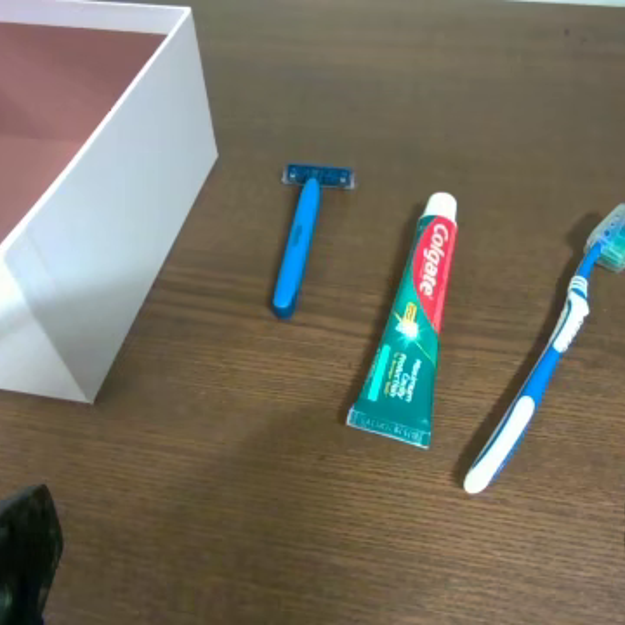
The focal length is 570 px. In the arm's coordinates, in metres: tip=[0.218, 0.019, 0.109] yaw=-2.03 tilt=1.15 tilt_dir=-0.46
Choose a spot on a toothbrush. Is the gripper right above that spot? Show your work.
Toothbrush: pixel (552, 355)
Going straight down, the gripper lands: below the image
Offset right in the image ≈ 0.098 m
Offset up in the image ≈ 0.114 m
Image right, in the arm's axes = (cos(yaw), sin(yaw)) = (cos(-2.03), sin(-2.03)) = (-0.443, -0.896)
Image up, in the arm's axes = (-sin(yaw), cos(yaw)) = (0.896, -0.443)
Move = offset right · image right + offset up · image up = 0.098 · (-0.443, -0.896) + 0.114 · (0.896, -0.443) = (0.059, -0.138) m
New position = tip + move = (0.218, 0.019) + (0.059, -0.138) = (0.277, -0.119) m
Length of the move = √(0.059² + (-0.138)²) = 0.150 m
Lined up (within 0.02 m)? 0.150 ≥ 0.02, so no
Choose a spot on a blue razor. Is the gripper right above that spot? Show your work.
Blue razor: pixel (296, 243)
Going straight down, the gripper lands: below the image
Offset right in the image ≈ -0.018 m
Offset up in the image ≈ 0.183 m
Image right, in the arm's axes = (cos(yaw), sin(yaw)) = (cos(-2.03), sin(-2.03)) = (-0.443, -0.896)
Image up, in the arm's axes = (-sin(yaw), cos(yaw)) = (0.896, -0.443)
Move = offset right · image right + offset up · image up = -0.018 · (-0.443, -0.896) + 0.183 · (0.896, -0.443) = (0.172, -0.065) m
New position = tip + move = (0.218, 0.019) + (0.172, -0.065) = (0.390, -0.046) m
Length of the move = √(0.172² + (-0.065)²) = 0.184 m
Lined up (within 0.02 m)? 0.184 ≥ 0.02, so no
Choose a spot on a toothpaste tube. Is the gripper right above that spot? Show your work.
Toothpaste tube: pixel (410, 322)
Going straight down, the gripper lands: below the image
Offset right in the image ≈ 0.035 m
Offset up in the image ≈ 0.127 m
Image right, in the arm's axes = (cos(yaw), sin(yaw)) = (cos(-2.03), sin(-2.03)) = (-0.443, -0.896)
Image up, in the arm's axes = (-sin(yaw), cos(yaw)) = (0.896, -0.443)
Move = offset right · image right + offset up · image up = 0.035 · (-0.443, -0.896) + 0.127 · (0.896, -0.443) = (0.098, -0.088) m
New position = tip + move = (0.218, 0.019) + (0.098, -0.088) = (0.316, -0.069) m
Length of the move = √(0.098² + (-0.088)²) = 0.132 m
Lined up (within 0.02 m)? 0.132 ≥ 0.02, so no
